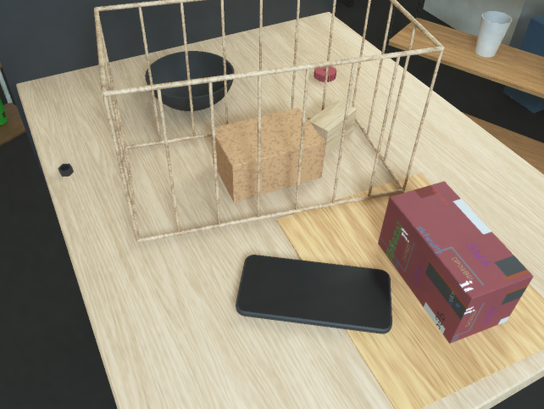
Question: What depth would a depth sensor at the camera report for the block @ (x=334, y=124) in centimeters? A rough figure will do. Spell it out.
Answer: seventy centimetres

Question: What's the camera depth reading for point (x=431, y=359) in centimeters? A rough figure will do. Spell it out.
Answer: fifty-two centimetres

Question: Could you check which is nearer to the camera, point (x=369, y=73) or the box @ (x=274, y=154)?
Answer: the box @ (x=274, y=154)

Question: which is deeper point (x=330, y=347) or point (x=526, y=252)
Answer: point (x=526, y=252)

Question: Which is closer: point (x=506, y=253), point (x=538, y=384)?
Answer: point (x=506, y=253)

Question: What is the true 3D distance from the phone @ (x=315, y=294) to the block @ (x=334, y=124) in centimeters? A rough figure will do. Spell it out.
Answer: twenty-five centimetres

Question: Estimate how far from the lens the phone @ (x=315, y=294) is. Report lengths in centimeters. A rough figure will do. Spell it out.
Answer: fifty-six centimetres

